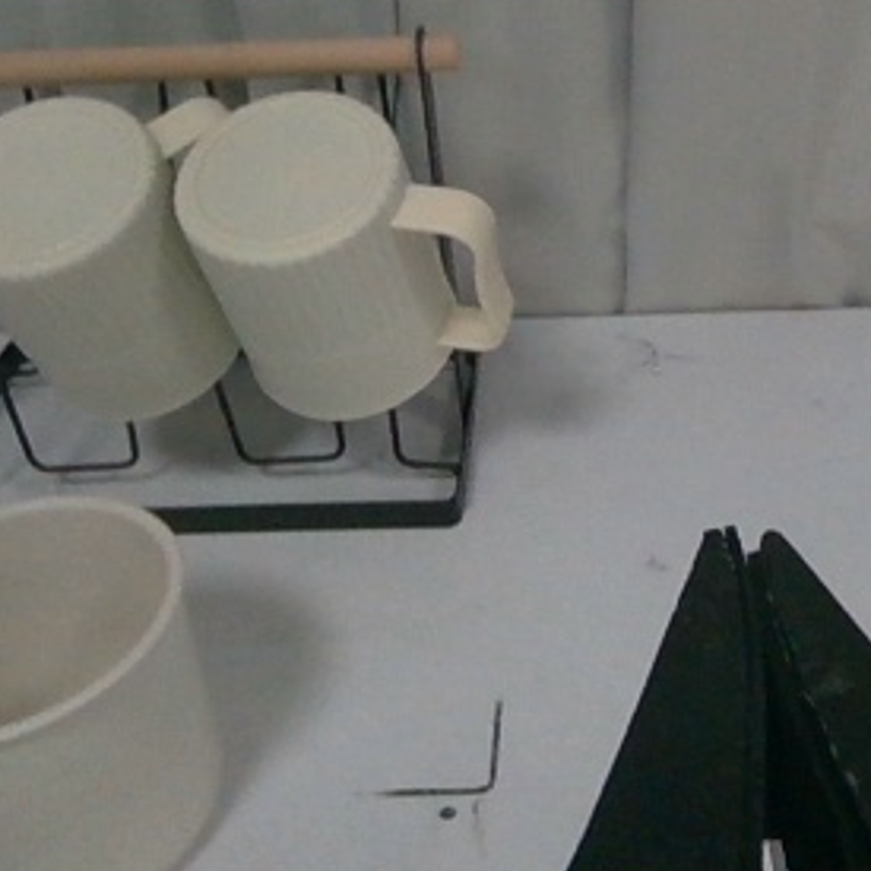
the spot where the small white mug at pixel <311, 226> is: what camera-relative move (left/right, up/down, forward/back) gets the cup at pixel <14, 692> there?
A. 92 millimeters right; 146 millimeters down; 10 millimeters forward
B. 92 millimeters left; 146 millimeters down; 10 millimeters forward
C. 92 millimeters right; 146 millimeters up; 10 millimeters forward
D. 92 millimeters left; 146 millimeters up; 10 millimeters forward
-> C. 92 millimeters right; 146 millimeters up; 10 millimeters forward
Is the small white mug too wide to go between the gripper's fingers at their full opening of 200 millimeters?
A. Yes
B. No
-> B. No
